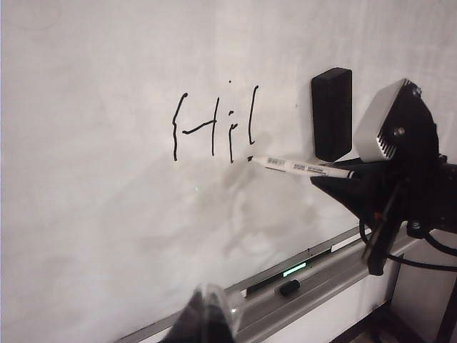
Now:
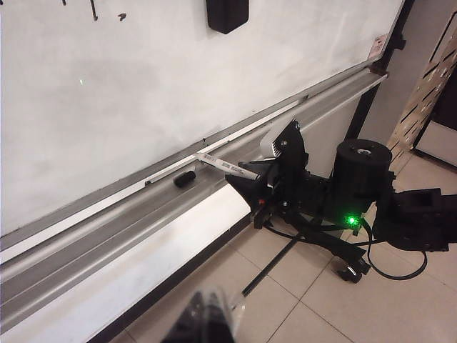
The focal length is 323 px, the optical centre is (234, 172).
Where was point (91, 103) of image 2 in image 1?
[220, 221]
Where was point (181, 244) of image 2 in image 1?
out of view
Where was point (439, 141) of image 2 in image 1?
out of view
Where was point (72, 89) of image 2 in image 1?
[209, 212]
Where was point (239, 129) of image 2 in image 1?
[343, 240]
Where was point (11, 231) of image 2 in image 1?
[148, 325]
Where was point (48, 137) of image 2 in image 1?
[187, 248]
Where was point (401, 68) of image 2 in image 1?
out of view
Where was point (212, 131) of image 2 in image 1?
[316, 241]
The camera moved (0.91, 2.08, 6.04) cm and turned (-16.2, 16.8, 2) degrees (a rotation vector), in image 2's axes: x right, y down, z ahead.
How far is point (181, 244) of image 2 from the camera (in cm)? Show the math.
In image 1: out of view, so can't triangulate
Depth by eye ≈ 114.3 cm
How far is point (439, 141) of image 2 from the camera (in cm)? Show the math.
In image 1: out of view, so can't triangulate
Depth by eye ≈ 210.8 cm
